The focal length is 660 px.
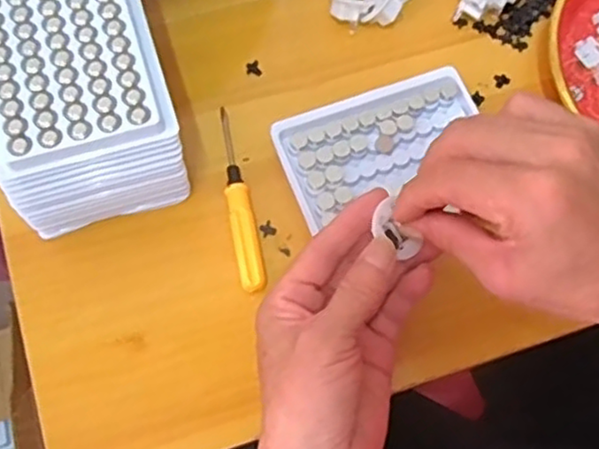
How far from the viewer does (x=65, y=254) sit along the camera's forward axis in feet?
1.35

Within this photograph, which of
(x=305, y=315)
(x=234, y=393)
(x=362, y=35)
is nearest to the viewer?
(x=305, y=315)

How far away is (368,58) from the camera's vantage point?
47.5cm

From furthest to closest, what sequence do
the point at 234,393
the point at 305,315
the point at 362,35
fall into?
1. the point at 362,35
2. the point at 234,393
3. the point at 305,315

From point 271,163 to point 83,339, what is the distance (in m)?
0.16

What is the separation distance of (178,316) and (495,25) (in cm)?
30.5

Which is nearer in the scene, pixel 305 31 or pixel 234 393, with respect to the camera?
pixel 234 393

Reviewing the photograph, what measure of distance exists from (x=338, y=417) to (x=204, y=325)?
122 millimetres

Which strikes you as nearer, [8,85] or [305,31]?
[8,85]

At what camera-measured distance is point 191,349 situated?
39.1cm

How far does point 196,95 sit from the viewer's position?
456mm

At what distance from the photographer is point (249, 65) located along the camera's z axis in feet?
1.53

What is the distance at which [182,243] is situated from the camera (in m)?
0.42

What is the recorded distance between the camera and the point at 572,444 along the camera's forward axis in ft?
1.41

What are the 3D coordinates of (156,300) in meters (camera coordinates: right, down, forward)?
(-0.088, 0.048, 0.403)

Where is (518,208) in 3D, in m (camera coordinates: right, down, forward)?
(0.092, -0.006, 0.277)

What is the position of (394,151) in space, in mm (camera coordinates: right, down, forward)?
(60, -45, 423)

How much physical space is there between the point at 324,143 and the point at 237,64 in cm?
9.6

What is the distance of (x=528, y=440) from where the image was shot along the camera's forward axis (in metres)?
0.43

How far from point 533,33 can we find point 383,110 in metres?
0.14

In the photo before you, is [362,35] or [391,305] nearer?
[391,305]

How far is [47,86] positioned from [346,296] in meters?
0.19

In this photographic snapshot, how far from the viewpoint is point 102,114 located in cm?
34.9
